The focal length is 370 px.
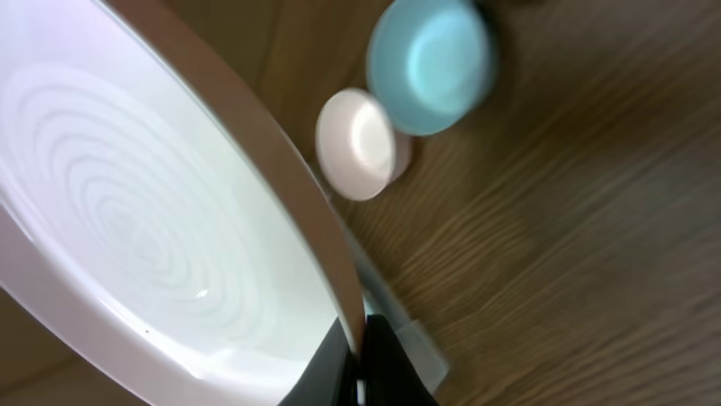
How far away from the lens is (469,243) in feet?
1.19

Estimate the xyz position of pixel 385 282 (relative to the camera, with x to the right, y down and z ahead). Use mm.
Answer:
(36, 103, 465)

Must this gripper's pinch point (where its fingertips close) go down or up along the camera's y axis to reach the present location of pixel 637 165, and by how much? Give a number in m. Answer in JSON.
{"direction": "up", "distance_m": 0.060}

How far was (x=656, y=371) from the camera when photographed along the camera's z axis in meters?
0.28

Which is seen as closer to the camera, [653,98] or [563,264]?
[653,98]

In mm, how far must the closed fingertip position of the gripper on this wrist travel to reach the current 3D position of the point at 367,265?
387

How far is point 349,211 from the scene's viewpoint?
475 millimetres

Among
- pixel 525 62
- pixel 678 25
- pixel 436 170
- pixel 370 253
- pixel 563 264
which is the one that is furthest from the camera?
pixel 370 253

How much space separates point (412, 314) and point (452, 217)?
14.8 cm

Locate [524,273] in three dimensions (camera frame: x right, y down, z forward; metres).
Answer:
(0.152, 0.065, 0.330)

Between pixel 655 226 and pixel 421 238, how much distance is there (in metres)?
0.20

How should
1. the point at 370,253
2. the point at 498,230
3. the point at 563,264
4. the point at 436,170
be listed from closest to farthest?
the point at 563,264
the point at 498,230
the point at 436,170
the point at 370,253

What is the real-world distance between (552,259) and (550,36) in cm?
17.7

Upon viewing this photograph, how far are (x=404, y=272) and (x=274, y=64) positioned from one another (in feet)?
1.07

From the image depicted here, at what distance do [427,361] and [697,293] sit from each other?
28.5 centimetres

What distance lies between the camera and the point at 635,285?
271mm

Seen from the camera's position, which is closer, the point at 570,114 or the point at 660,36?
the point at 660,36

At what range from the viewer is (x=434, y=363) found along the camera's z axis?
44.4cm

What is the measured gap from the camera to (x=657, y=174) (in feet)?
0.80

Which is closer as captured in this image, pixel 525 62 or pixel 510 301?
pixel 525 62

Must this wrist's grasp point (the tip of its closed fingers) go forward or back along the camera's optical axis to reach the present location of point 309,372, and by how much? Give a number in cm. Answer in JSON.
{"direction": "back", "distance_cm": 3.1}

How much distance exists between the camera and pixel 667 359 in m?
0.27

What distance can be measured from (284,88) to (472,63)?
0.28 metres

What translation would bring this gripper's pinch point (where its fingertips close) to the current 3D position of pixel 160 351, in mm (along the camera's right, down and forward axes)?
(-92, 35, 75)

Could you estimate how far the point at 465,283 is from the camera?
1.241ft

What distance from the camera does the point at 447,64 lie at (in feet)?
1.07

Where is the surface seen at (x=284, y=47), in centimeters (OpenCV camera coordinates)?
(-9.5, -20.0, 47.5)
